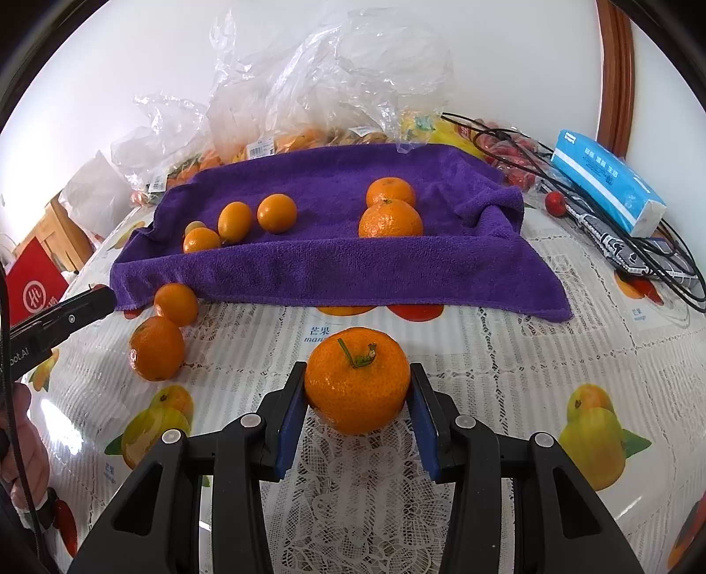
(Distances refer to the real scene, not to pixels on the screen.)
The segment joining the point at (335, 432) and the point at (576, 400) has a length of 0.13 m.
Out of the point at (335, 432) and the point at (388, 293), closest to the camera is the point at (335, 432).
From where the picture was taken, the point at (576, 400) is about 0.11 m away.
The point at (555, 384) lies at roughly 0.12 m from the camera.
